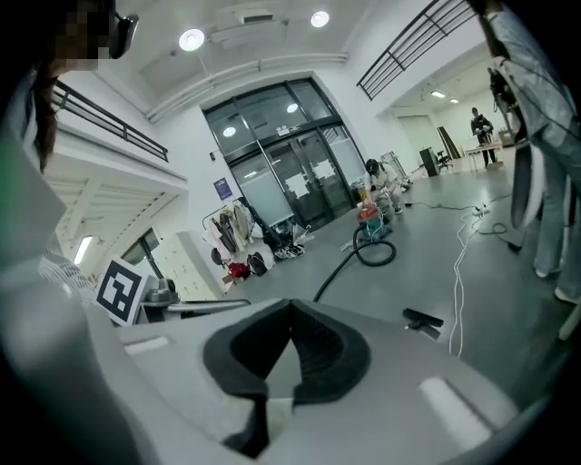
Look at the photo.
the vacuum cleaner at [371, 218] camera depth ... 1.5 m
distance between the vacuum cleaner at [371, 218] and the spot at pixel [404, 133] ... 5.1 m
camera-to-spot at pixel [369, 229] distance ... 1.6 m
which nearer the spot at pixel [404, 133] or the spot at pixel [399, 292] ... the spot at pixel [399, 292]
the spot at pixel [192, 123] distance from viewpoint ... 2.4 m
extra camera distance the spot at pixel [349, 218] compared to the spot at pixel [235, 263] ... 0.4 m
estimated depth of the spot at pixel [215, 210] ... 2.8 m
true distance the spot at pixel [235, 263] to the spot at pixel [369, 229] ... 2.5 m
